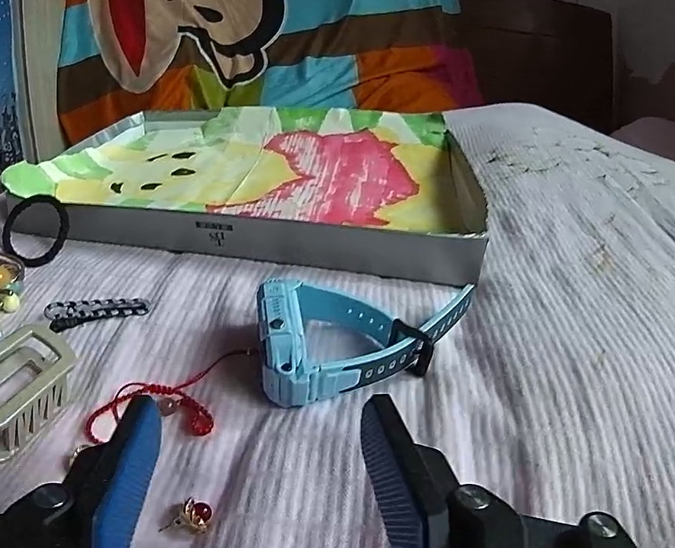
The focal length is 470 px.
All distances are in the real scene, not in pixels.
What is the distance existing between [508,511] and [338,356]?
0.14 m

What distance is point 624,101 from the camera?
4.739 feet

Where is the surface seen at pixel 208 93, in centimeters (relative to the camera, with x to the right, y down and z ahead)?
(-36.6, -53.8, 127.8)

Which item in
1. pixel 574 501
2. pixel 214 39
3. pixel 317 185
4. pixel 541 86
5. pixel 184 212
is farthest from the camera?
pixel 541 86

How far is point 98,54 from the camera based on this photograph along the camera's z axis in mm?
1220

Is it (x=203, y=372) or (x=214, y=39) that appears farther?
(x=214, y=39)

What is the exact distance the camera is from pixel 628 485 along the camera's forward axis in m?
0.14

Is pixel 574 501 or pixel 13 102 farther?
pixel 13 102

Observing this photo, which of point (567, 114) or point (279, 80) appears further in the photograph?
point (567, 114)

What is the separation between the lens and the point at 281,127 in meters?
0.48

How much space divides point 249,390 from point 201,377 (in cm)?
2.3

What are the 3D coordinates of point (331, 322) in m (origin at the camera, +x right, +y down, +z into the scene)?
(-0.003, 0.024, 0.229)

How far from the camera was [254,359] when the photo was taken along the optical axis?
0.705ft

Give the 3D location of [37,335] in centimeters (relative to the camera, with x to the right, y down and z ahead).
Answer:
(-13.1, 2.7, 17.5)

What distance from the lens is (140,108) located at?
1.23m

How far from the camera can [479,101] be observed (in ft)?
4.53

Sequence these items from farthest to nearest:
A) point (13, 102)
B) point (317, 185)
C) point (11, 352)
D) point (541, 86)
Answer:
1. point (541, 86)
2. point (13, 102)
3. point (317, 185)
4. point (11, 352)

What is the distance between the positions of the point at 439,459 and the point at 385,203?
0.978 feet

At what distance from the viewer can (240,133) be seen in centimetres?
47.9

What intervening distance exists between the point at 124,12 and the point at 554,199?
1412 millimetres

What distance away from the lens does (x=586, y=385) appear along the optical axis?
0.588 feet

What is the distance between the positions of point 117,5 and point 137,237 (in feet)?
4.44

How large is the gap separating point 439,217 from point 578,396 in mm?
205
